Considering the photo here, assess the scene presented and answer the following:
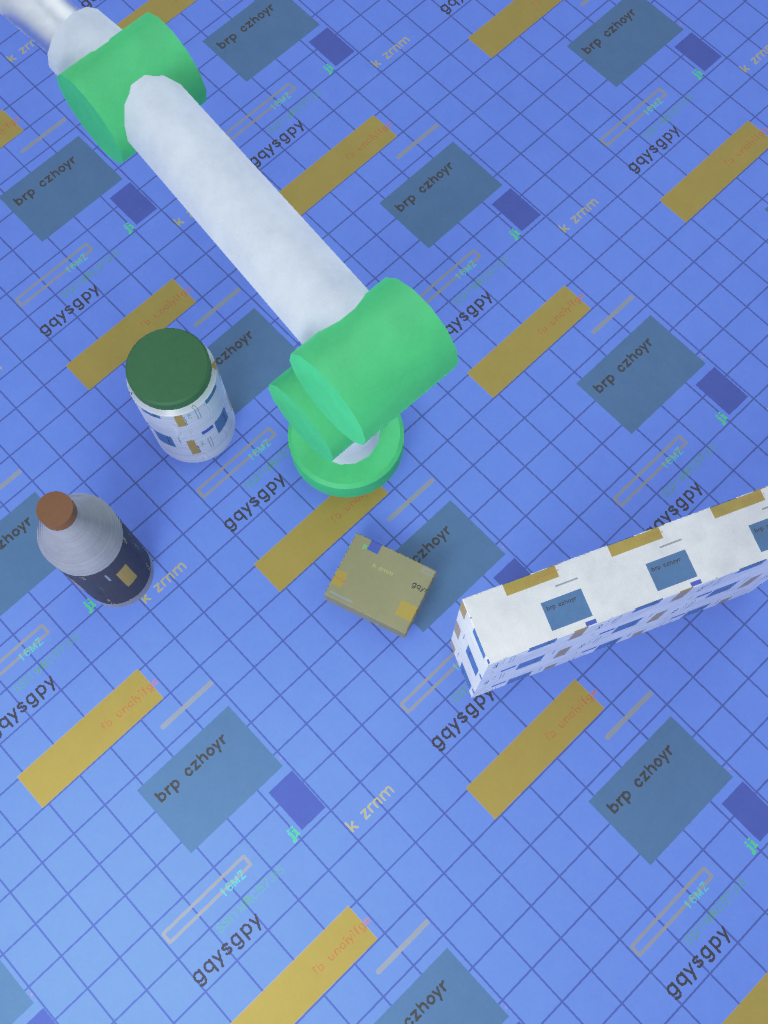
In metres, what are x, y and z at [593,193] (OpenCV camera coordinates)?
(0.232, -0.353, 1.224)

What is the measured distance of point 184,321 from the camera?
1.183m

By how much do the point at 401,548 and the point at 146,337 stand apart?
12.65 inches

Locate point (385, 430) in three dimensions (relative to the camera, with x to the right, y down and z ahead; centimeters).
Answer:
(0.2, -8.2, 110.7)

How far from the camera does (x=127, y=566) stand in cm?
101.0

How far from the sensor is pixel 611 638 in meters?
1.023

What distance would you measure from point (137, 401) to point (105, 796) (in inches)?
14.65

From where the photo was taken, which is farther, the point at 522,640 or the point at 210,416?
the point at 210,416

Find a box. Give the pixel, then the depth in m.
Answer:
(380, 585), 1.069 m

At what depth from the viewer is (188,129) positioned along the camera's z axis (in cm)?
92.1

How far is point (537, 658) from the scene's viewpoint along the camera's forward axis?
95.4cm

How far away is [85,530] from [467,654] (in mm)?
347

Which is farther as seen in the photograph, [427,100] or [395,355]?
[427,100]

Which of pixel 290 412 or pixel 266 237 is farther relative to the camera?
pixel 290 412

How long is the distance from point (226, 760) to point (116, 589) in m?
0.193

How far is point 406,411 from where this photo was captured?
3.775 feet

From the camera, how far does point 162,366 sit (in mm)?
1002

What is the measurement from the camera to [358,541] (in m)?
1.082
